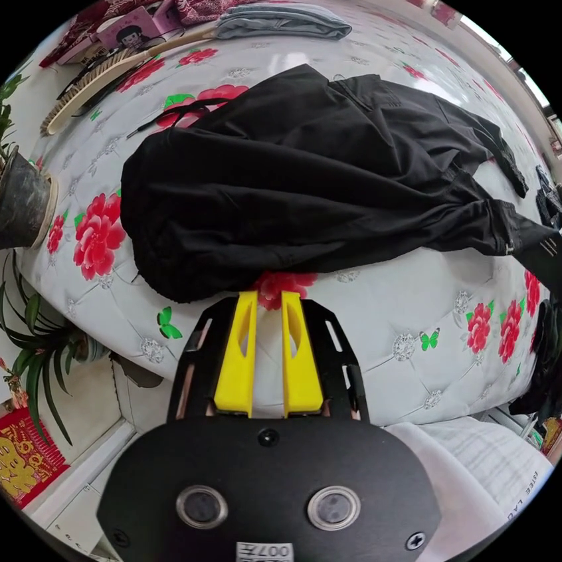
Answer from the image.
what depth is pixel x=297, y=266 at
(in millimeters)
163 mm
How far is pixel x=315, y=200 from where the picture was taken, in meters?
0.128 m
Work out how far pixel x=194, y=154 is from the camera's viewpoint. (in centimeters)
10.3 cm
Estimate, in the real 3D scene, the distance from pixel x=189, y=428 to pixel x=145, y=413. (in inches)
70.9 in
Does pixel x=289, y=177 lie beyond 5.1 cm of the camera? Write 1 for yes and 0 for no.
1
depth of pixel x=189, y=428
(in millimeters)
42 mm
